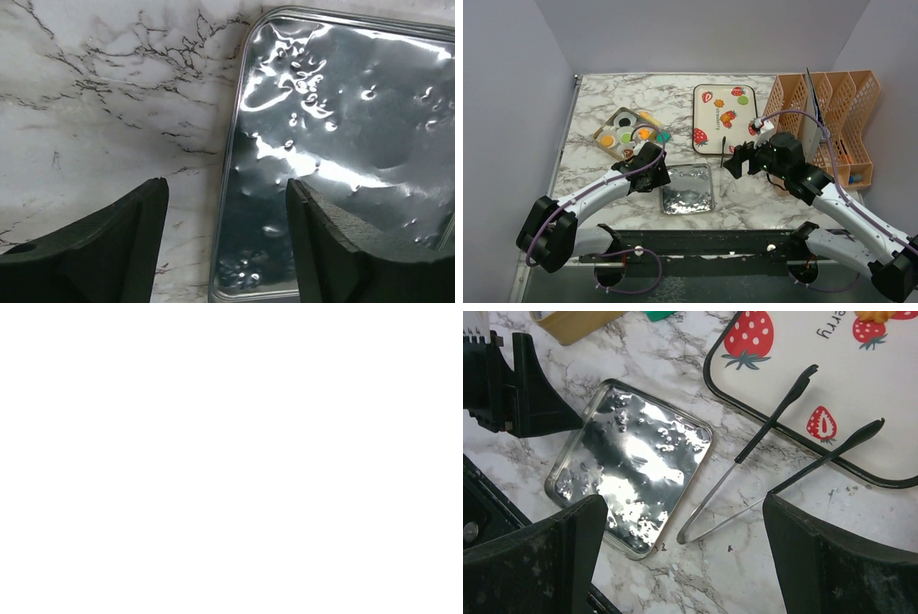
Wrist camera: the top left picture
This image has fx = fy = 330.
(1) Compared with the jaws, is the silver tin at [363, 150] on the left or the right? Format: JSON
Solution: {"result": "right"}
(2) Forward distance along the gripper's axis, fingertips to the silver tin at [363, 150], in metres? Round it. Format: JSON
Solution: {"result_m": 0.04}
